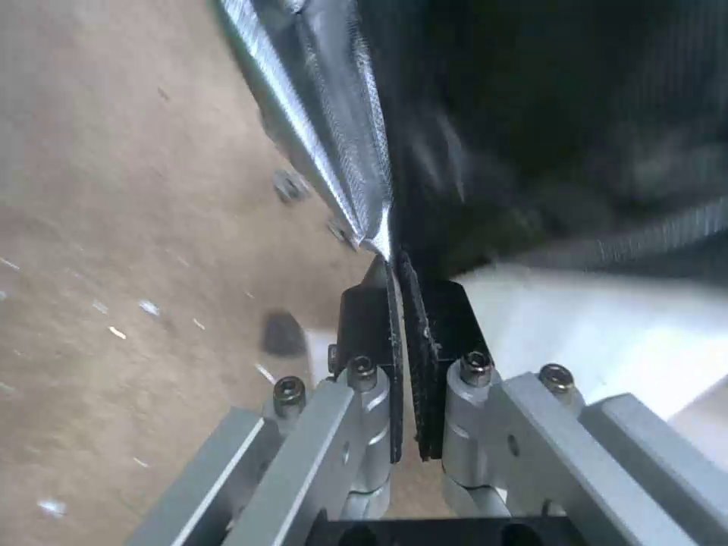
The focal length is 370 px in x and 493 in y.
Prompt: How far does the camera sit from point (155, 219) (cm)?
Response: Maybe 46.3 cm.

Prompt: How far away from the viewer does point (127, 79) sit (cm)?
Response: 52.2 cm or so.

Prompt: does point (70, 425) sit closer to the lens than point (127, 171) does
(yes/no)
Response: yes

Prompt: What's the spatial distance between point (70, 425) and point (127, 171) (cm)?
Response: Somewhere around 24.3 cm.

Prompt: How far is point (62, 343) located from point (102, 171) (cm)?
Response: Best guess: 17.3 cm.

